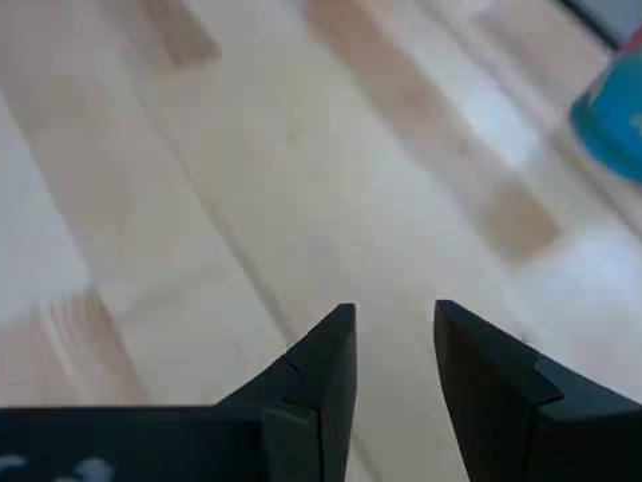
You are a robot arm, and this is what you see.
1. Find the depth of pixel column 109, row 192.
a. 5.2 cm
b. 3.0 cm
c. 9.2 cm
d. 16.2 cm
d. 16.2 cm
2. Find the depth of pixel column 313, row 277.
a. 15.8 cm
b. 2.6 cm
c. 4.7 cm
d. 8.6 cm
a. 15.8 cm
3. Find the depth of pixel column 51, row 139.
a. 10.2 cm
b. 16.8 cm
c. 6.2 cm
b. 16.8 cm
4. Find the depth of pixel column 492, row 388.
a. 6.9 cm
b. 4.6 cm
c. 3.0 cm
a. 6.9 cm
5. Find the depth of pixel column 610, row 149.
a. 20.6 cm
b. 12.3 cm
a. 20.6 cm
6. Find the depth of pixel column 458, row 20.
a. 25.0 cm
b. 49.7 cm
a. 25.0 cm
7. depth of pixel column 415, row 39
a. 12.0 cm
b. 46.2 cm
c. 23.5 cm
d. 6.1 cm
c. 23.5 cm
8. distance from pixel column 492, row 388 to pixel column 610, row 149?
a. 19.4 cm
b. 33.7 cm
c. 11.1 cm
d. 58.8 cm
a. 19.4 cm
